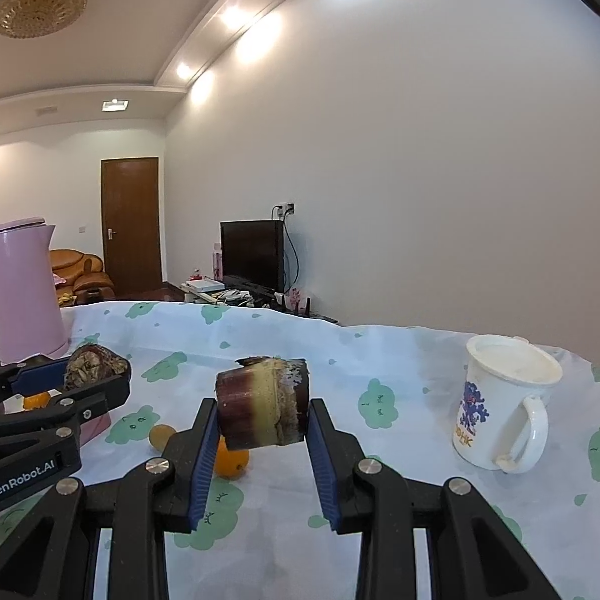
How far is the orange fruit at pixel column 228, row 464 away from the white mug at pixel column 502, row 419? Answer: 217 mm
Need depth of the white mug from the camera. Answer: 177 mm
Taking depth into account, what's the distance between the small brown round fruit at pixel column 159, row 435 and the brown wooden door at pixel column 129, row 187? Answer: 4532 mm
